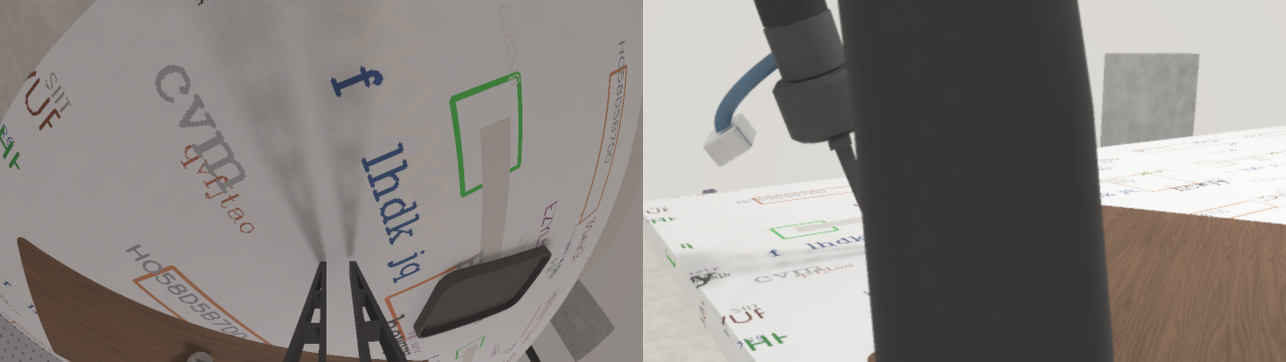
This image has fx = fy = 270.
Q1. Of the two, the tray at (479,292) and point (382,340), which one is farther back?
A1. the tray at (479,292)

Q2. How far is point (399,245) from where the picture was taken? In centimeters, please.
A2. approximately 15.6 centimeters

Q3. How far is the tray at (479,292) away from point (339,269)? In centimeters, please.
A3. approximately 15.2 centimeters

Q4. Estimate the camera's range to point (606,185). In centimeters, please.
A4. approximately 18.3 centimeters

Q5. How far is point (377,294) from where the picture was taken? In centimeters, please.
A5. approximately 18.1 centimeters

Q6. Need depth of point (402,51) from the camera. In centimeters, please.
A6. approximately 9.8 centimeters

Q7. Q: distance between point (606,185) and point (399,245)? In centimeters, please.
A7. approximately 26.9 centimeters

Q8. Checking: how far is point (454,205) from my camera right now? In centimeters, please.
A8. approximately 14.7 centimeters

